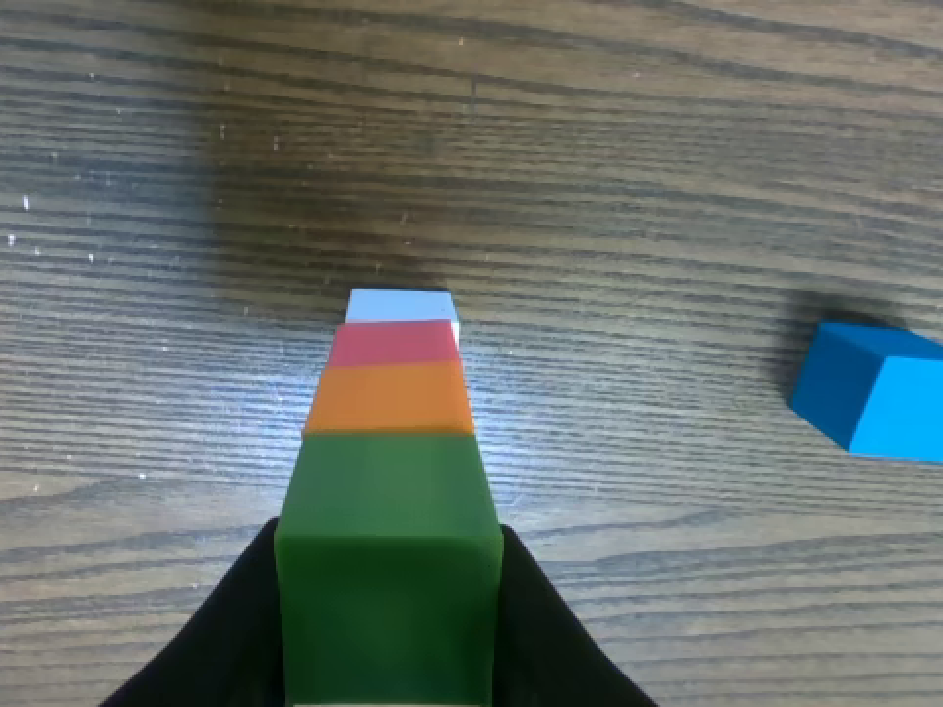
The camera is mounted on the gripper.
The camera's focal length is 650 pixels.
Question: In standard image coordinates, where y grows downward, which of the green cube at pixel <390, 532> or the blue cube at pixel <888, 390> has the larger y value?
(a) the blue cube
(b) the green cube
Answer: b

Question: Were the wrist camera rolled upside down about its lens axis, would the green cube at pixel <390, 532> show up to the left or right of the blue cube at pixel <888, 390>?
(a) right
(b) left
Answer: a

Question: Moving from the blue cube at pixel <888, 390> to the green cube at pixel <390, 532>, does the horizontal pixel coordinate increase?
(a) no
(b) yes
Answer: a

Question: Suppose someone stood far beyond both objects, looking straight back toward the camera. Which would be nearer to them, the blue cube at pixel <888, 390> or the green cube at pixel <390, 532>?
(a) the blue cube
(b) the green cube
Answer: a

